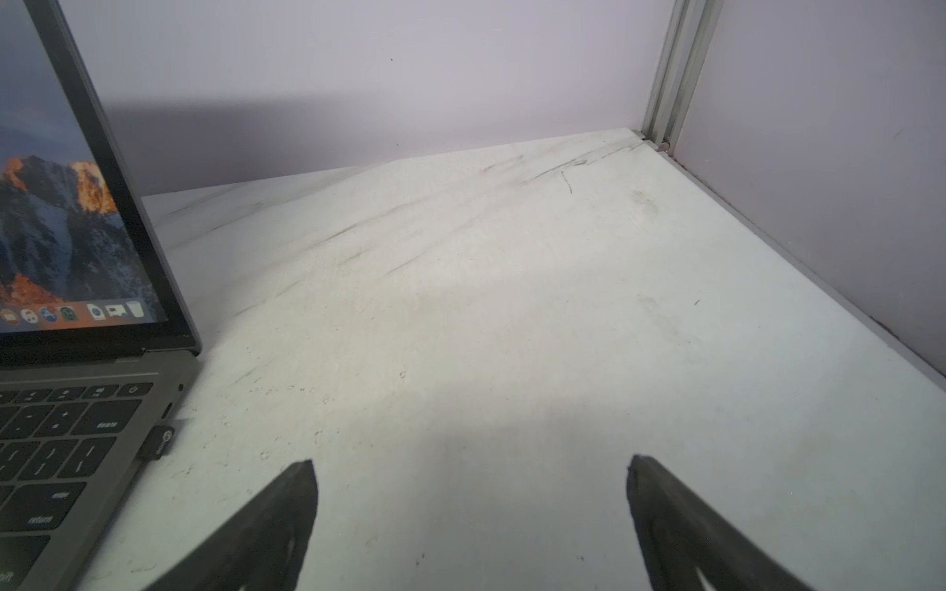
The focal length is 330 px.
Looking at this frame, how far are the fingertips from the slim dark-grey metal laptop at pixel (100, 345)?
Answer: The separation between the fingertips and the slim dark-grey metal laptop at pixel (100, 345) measures 23.7 centimeters.
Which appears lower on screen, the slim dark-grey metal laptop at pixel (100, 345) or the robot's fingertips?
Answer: The robot's fingertips are lower in the 2D image.
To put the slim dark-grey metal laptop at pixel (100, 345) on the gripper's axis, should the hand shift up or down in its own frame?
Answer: For pointing at the slim dark-grey metal laptop at pixel (100, 345), the required vertical shift in the tool frame is down.
